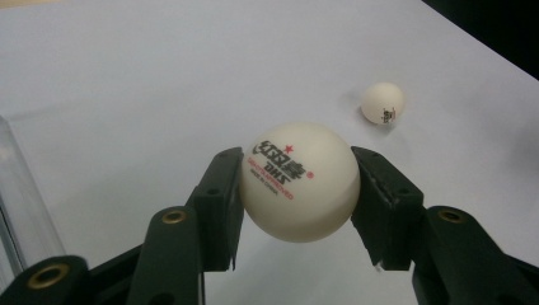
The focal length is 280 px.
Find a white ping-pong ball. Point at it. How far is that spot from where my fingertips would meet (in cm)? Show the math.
Where the fingertips would meet: at (293, 170), depth ≈ 11.4 cm
White ping-pong ball: at (383, 103), depth ≈ 25.0 cm
Ahead = object depth − fingertip depth = 25.0 − 11.4 = 13.6 cm
Right of the fingertips ≈ 9.3 cm
Down from the fingertips ≈ -5.2 cm
Straight-line distance = √(ahead² + right² + down²) = √(13.6² + 9.3² + (-5.2)²) = 17.3 cm
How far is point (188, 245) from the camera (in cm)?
6.0
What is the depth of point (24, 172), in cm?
17.4
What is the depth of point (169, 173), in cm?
19.8
